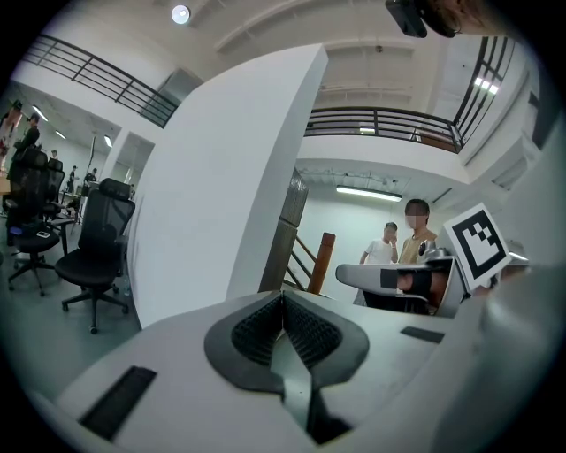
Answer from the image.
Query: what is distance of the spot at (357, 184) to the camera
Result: 97.2 inches.
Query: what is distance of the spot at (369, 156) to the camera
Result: 58.5 inches.
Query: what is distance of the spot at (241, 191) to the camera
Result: 10.1 inches.
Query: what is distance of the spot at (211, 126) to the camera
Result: 13.8 inches.
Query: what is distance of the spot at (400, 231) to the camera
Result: 83.2 inches.
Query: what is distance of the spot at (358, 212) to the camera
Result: 101.3 inches.
